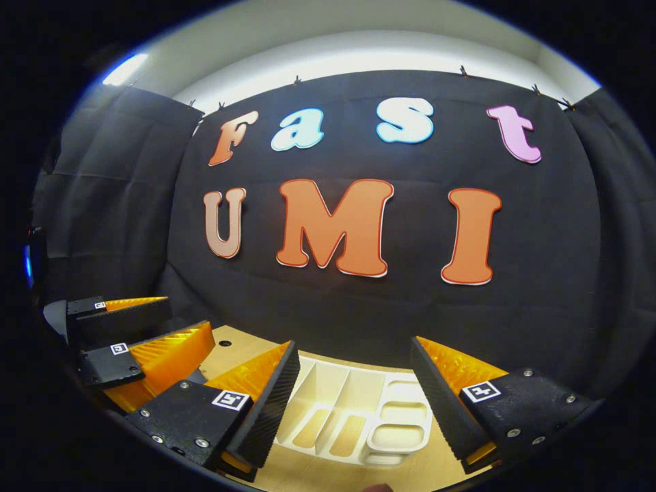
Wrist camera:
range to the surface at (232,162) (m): 0.81
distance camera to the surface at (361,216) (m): 0.62
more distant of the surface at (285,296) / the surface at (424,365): surface at (285,296)
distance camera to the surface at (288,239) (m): 0.72
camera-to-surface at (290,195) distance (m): 0.71
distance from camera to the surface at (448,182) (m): 0.52
